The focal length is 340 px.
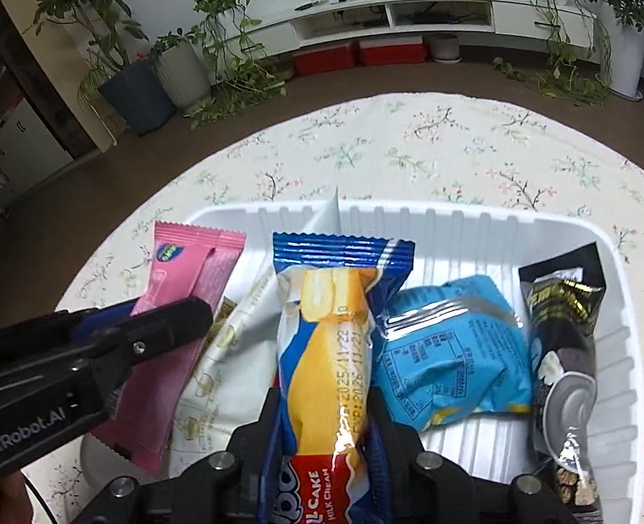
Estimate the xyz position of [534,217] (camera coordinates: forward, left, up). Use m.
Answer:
(0.154, -0.113, 0.028)

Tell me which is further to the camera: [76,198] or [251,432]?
[76,198]

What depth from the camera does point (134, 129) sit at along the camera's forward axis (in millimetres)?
2031

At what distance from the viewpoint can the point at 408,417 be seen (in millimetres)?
114

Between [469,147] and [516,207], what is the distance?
74mm

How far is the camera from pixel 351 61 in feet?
5.351

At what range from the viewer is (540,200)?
0.650ft

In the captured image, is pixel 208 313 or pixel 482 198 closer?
pixel 208 313

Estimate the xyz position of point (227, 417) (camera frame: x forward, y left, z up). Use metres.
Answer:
(0.132, 0.042, -0.067)

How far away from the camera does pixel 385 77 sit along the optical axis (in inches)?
58.20

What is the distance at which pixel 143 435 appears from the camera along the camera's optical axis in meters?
0.119

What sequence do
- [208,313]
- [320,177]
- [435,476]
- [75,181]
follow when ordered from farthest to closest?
[75,181] → [320,177] → [208,313] → [435,476]

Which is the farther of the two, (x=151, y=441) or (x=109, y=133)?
(x=109, y=133)

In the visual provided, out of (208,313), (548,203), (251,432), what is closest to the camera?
(251,432)

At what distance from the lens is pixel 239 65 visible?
156.2 centimetres

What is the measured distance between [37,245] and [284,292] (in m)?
2.608

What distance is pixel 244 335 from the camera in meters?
0.142

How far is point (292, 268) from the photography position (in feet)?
0.393

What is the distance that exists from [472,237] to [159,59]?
2.105 metres

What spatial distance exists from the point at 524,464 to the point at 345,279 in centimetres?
11.4

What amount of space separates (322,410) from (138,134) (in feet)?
8.548

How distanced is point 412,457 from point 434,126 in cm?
27.5

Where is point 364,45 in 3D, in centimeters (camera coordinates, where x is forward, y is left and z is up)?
(153.2, -21.8, 117.5)
